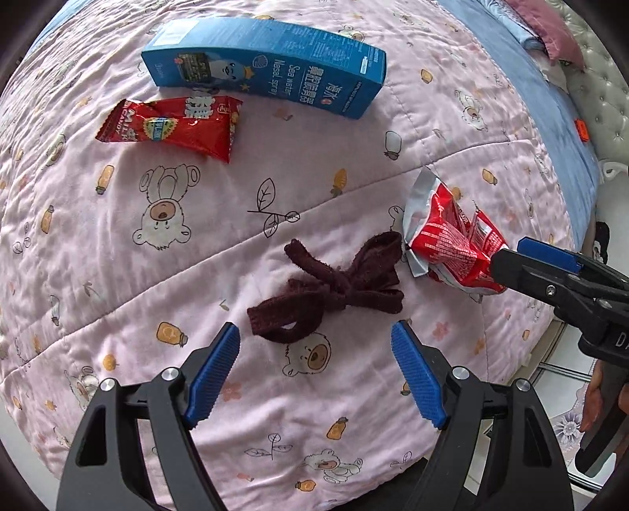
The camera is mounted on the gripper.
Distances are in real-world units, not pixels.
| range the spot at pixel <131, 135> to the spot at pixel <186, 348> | 5.9 in |
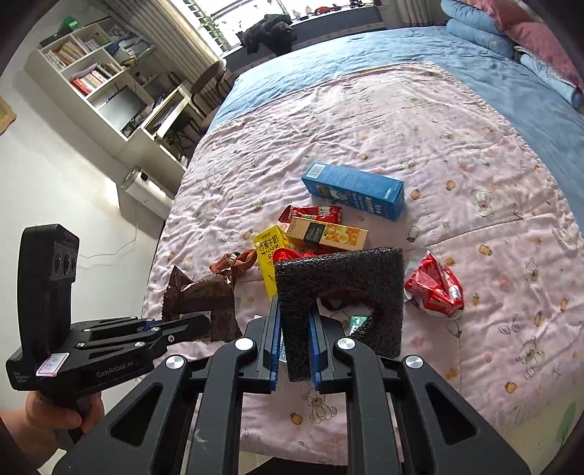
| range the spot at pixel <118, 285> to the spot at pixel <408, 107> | 65.7 in |
